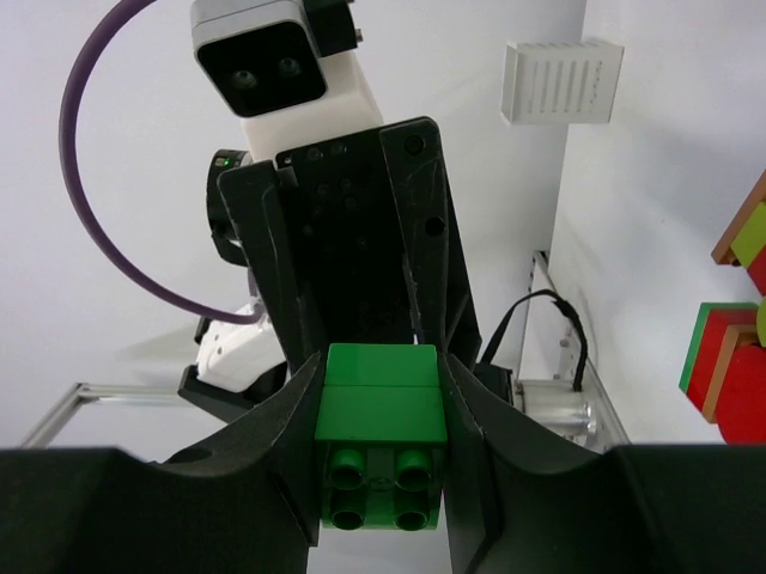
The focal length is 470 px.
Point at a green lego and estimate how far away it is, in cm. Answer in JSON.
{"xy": [381, 429], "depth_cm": 11.2}
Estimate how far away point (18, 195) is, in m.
0.852
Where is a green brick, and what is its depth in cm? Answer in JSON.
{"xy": [743, 239], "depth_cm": 24.9}
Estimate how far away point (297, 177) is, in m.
0.191
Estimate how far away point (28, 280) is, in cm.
95.3
